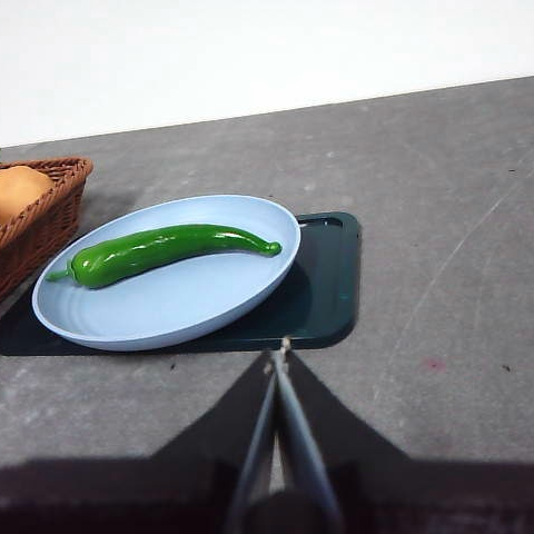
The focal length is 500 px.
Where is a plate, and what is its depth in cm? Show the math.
Pixel: (170, 305)
Opposite edges: (35, 313), (300, 234)
Apparent span = √((300 - 35)² + (313 - 234)²) = 277 px
Real span ≈ 19.0 cm
Distance = focal length · real span / apparent span = 500 · 19.0 / 277 = 34.3 cm
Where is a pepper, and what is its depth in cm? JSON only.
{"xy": [114, 260], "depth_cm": 38.6}
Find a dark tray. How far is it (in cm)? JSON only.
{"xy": [310, 308], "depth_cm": 33.8}
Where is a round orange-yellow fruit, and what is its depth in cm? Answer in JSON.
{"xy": [12, 188], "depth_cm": 45.5}
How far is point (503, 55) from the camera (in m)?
0.665
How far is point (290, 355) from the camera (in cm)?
12.8
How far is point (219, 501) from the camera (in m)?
0.063
